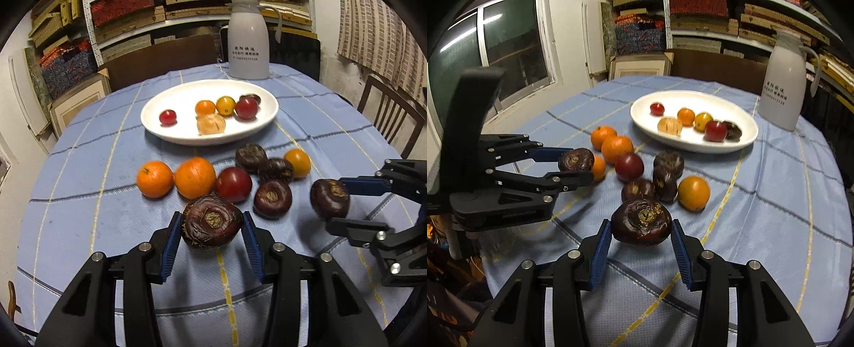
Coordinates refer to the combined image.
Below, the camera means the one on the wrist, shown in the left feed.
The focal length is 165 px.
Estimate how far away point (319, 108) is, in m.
0.308
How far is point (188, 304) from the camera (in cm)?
11.2
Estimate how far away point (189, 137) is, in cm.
20.3
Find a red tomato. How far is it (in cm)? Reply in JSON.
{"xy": [234, 184], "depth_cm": 16.1}
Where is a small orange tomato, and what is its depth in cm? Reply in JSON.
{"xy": [298, 163], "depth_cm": 17.3}
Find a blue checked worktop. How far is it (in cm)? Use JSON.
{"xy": [80, 227], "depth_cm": 16.9}
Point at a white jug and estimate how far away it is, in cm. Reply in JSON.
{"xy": [248, 43], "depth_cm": 35.6}
